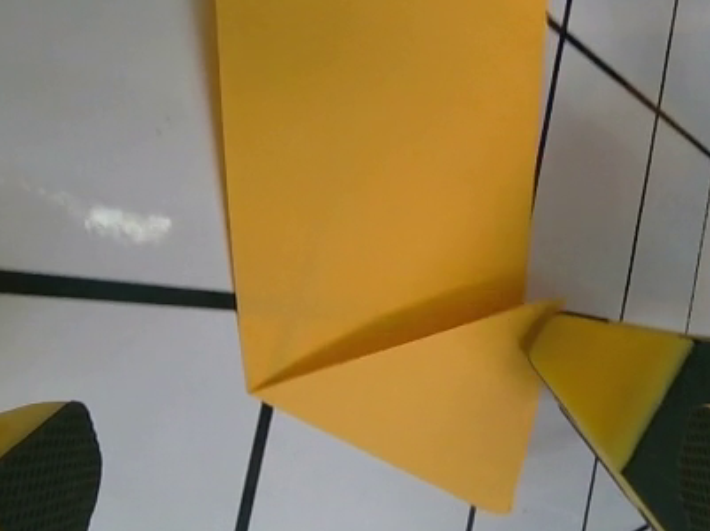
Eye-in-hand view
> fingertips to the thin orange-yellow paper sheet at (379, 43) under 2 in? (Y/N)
N
